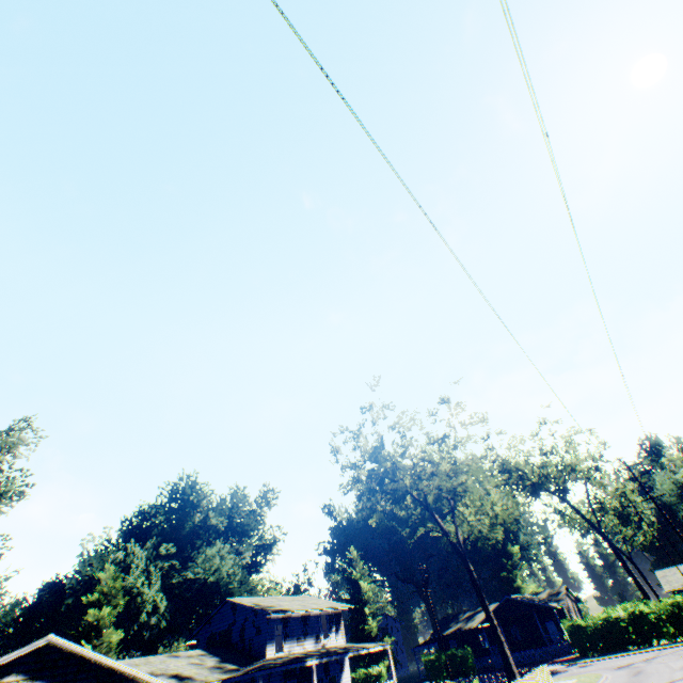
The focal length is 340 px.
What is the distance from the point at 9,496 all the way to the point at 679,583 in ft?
255

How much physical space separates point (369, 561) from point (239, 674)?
202 feet

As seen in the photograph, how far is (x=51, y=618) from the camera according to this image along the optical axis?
4091cm

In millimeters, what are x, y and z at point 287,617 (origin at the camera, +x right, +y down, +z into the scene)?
(-4890, 25030, 30984)

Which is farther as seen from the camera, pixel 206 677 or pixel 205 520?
pixel 205 520

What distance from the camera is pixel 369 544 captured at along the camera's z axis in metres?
74.8

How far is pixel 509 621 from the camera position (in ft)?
162

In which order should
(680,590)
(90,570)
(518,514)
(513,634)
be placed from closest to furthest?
(90,570) → (680,590) → (513,634) → (518,514)

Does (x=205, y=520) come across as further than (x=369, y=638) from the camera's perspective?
No

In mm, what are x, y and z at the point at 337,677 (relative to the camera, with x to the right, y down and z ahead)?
(-345, 30989, 31531)

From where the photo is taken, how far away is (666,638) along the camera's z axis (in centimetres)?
3247

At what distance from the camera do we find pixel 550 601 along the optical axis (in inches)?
1863

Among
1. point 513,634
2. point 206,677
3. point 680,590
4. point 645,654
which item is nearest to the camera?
point 206,677

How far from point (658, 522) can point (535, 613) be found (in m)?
41.0

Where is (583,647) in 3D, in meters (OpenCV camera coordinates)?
(25.22, 31.90, 35.62)

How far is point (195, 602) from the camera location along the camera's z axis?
44.8 meters

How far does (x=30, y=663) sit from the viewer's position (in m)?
13.6

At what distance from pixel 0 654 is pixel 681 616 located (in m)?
94.5

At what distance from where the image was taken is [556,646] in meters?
41.9

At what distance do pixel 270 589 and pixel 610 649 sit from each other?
188 ft

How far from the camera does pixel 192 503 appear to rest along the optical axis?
5219 cm

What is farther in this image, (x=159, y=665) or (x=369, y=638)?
(x=369, y=638)

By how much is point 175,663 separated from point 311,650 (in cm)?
1131
